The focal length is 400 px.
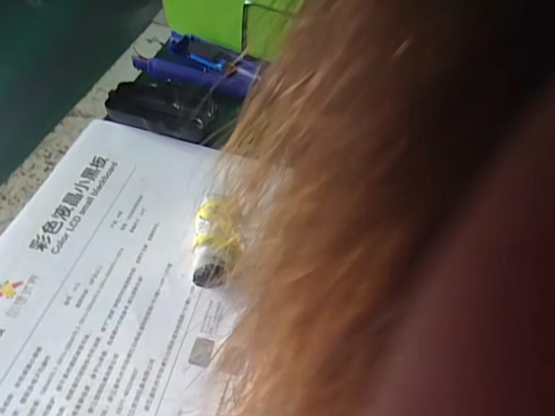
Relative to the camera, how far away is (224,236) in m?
0.319

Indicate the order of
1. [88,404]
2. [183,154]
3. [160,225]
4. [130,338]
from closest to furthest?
[88,404] → [130,338] → [160,225] → [183,154]

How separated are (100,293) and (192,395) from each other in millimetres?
105

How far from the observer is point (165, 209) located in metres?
0.366

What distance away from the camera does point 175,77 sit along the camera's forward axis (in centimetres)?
46.8

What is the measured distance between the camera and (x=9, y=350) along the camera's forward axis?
278 millimetres

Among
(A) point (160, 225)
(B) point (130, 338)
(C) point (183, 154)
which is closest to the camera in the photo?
(B) point (130, 338)

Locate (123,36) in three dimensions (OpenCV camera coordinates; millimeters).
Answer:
(-312, -345, 807)

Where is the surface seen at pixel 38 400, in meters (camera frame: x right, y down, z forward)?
(-0.154, 0.124, 0.263)

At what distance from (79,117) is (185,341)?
28.2 cm

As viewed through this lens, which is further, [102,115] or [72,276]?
[102,115]

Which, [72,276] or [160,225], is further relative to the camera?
[160,225]

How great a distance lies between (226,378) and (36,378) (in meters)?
0.125

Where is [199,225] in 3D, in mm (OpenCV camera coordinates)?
(-64, 14, 327)

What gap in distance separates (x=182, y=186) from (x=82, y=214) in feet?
0.293

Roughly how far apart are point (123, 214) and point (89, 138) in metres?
0.103

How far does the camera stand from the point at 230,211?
13.09 inches

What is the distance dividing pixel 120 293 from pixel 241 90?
0.866 ft

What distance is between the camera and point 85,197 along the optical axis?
364 millimetres

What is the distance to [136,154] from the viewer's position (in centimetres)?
39.8

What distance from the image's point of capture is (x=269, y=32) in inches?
20.79

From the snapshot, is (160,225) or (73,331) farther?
(160,225)

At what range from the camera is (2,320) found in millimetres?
290
